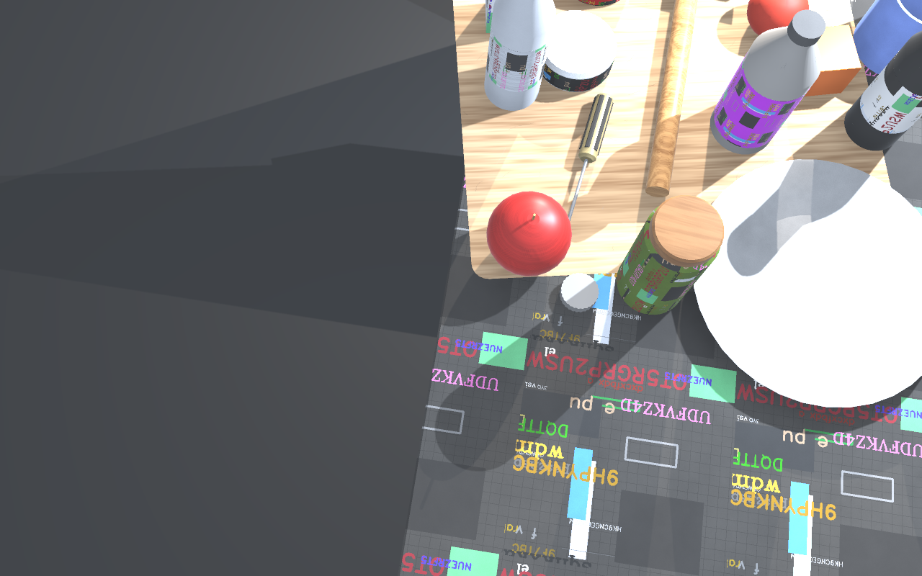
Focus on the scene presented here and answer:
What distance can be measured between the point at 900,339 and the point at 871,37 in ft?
1.091

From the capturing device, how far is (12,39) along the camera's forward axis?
185.2cm

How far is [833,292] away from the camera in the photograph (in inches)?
38.42

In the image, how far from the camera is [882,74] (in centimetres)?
96.0

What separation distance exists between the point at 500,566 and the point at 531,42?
0.490 metres

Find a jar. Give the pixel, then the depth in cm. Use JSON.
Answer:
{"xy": [670, 254], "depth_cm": 82.3}

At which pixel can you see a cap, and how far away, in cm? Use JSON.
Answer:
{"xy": [579, 292], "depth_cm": 95.8}

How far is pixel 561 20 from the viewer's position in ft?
3.378

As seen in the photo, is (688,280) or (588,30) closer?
(688,280)

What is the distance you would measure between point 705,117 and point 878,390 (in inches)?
13.18

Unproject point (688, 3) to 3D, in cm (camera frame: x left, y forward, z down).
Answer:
(-25.0, 105.4, -31.3)

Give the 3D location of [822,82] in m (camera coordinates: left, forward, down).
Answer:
(-0.387, 1.025, -0.220)

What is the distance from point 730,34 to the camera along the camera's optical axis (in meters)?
1.073

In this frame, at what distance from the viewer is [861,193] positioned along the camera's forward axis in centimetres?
99.9

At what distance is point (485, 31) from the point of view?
1.062 meters

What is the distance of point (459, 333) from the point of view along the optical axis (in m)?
0.952

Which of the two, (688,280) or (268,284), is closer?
(688,280)

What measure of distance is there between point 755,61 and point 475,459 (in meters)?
0.460

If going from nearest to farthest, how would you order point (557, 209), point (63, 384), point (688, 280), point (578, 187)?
point (688, 280), point (557, 209), point (578, 187), point (63, 384)
